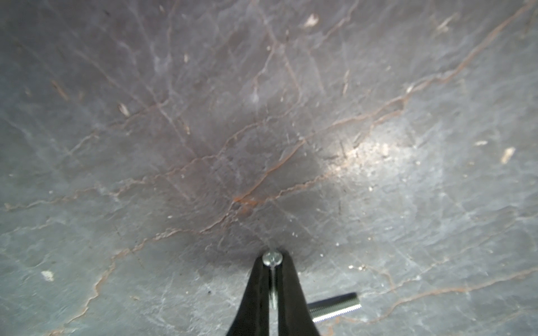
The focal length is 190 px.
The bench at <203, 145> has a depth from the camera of 7.1 centimeters.
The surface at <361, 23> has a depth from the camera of 5.7 centimeters.
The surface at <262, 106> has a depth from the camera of 6.6 centimeters.
